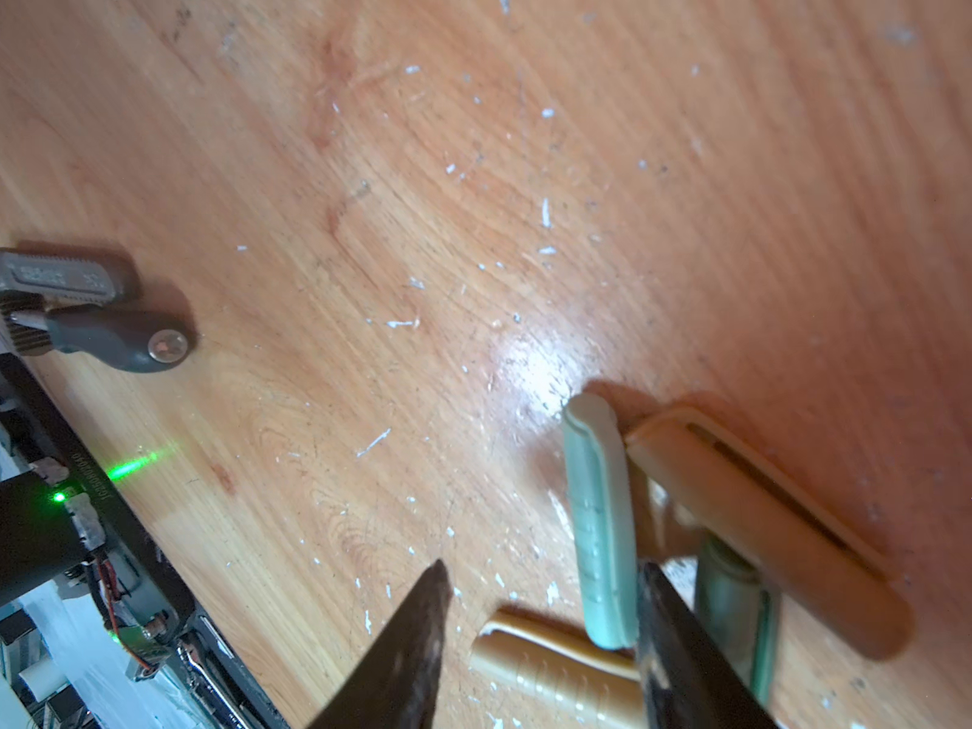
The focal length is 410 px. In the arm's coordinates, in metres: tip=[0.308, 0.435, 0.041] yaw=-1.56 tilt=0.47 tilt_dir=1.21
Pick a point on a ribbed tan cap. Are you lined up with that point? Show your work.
Ribbed tan cap: at (553, 675)
Going straight down, the gripper lands at: (568, 529)
Error right in the image ≈ -0.001 m
Error up in the image ≈ -0.042 m
Image right, in the arm's axes = (cos(yaw), sin(yaw)) = (cos(-1.56), sin(-1.56)) = (0.011, -1.000)
Image up, in the arm's axes = (-sin(yaw), cos(yaw)) = (1.000, 0.011)
Move = error right × image right + error up × image up = -0.001 × (0.011, -1.000) + (-0.042) × (1.000, 0.011) = (-0.042, 0.001) m
Goal = tip + move = (0.308, 0.435) + (-0.042, 0.001) = (0.266, 0.436) m
Distance to move = √((-0.042)² + 0.001²) = 0.042 m
Lined up (within 0.02 m)? 0.042 ≥ 0.02, so no
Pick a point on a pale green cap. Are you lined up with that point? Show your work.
Pale green cap: at (596, 525)
Going straight down, the gripper lands at: (568, 529)
Error right in the image ≈ 0.011 m
Error up in the image ≈ 0.015 m
Image right, in the arm's axes = (cos(yaw), sin(yaw)) = (cos(-1.56), sin(-1.56)) = (0.011, -1.000)
Image up, in the arm's axes = (-sin(yaw), cos(yaw)) = (1.000, 0.011)
Move = error right × image right + error up × image up = 0.011 × (0.011, -1.000) + 0.015 × (1.000, 0.011) = (0.015, -0.011) m
Goal = tip + move = (0.308, 0.435) + (0.015, -0.011) = (0.323, 0.424) m
Distance to move = √(0.015² + (-0.011)²) = 0.019 m
Lined up (within 0.02 m)? 0.019 < 0.02, so yes
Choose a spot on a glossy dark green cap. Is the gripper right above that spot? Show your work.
Glossy dark green cap: at (735, 605)
Going straight down, the gripper lands at: (568, 529)
Error right in the image ≈ 0.041 m
Error up in the image ≈ 0.005 m, ignoring height (the point only appears below the landing spot because of the viewpoint)
Image right, in the arm's axes = (cos(yaw), sin(yaw)) = (cos(-1.56), sin(-1.56)) = (0.011, -1.000)
Image up, in the arm's axes = (-sin(yaw), cos(yaw)) = (1.000, 0.011)
Move = error right × image right + error up × image up = 0.041 × (0.011, -1.000) + 0.005 × (1.000, 0.011) = (0.005, -0.041) m
Goal = tip + move = (0.308, 0.435) + (0.005, -0.041) = (0.313, 0.394) m
Distance to move = √(0.005² + (-0.041)²) = 0.041 m
Lined up (within 0.02 m)? 0.041 ≥ 0.02, so no
